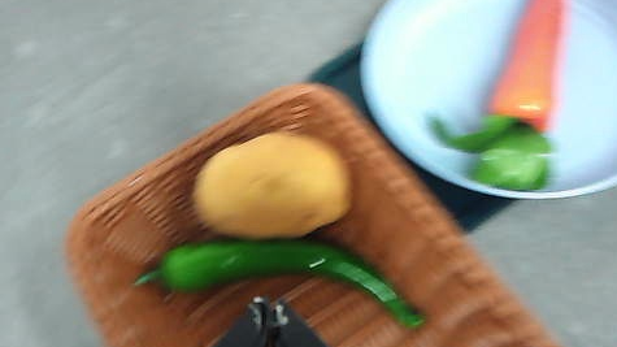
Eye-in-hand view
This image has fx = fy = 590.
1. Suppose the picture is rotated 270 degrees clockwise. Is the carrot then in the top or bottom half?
top
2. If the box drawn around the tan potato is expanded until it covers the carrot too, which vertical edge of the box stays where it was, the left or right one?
left
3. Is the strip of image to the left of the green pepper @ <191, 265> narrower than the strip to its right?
yes
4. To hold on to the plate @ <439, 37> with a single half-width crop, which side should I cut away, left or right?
left
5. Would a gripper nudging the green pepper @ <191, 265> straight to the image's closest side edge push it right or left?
left
